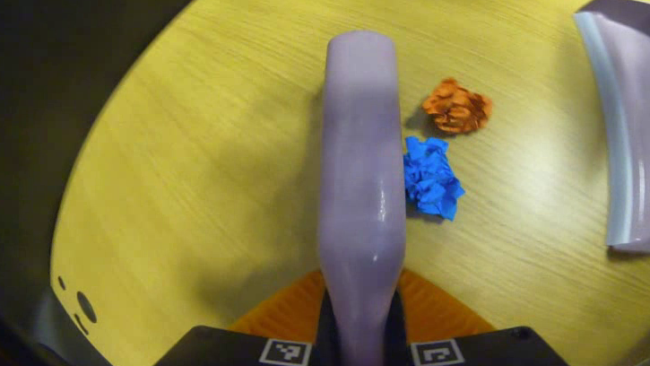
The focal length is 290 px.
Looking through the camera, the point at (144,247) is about 19.6cm away.
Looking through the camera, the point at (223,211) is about 17.9cm away.
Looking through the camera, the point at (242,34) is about 20.0cm away.
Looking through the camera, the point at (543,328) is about 11.2cm away.
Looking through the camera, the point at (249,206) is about 17.4cm away.
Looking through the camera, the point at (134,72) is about 24.3cm away.
